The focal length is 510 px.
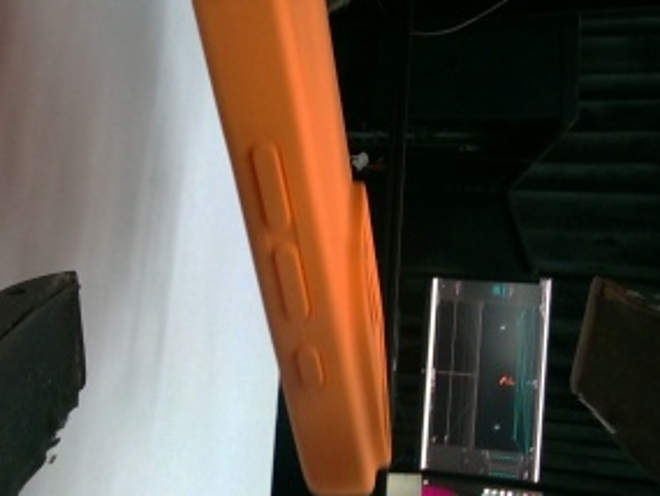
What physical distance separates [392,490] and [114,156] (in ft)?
4.018

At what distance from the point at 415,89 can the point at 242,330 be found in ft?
3.291

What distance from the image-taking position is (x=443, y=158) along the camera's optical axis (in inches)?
60.33

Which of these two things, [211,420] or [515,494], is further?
[515,494]

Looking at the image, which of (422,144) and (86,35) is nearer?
(86,35)

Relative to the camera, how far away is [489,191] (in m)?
1.487

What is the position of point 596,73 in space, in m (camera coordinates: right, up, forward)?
(0.750, 0.497, 1.509)

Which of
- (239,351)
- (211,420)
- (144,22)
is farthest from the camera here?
(239,351)

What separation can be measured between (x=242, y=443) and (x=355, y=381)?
26.1 cm

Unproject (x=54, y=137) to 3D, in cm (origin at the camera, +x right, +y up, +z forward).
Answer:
(-7.5, 3.0, 13.0)

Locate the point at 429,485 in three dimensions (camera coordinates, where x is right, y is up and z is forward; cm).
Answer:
(26.9, -65.2, 141.0)

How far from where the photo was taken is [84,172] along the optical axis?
14.4 cm

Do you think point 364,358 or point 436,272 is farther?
point 436,272

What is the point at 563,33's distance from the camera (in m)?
1.136

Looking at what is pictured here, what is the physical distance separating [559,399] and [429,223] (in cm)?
61.5

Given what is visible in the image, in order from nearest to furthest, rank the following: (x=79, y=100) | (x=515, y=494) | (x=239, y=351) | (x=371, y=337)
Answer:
(x=371, y=337), (x=79, y=100), (x=239, y=351), (x=515, y=494)

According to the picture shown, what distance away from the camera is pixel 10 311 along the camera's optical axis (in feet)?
0.215

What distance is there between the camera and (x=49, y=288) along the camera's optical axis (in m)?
0.074

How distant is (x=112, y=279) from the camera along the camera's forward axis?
6.32 inches

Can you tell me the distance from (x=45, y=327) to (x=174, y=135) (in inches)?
5.73

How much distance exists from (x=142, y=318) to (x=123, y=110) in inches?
2.95

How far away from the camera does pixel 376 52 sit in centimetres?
130.4

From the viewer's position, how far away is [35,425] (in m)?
0.068
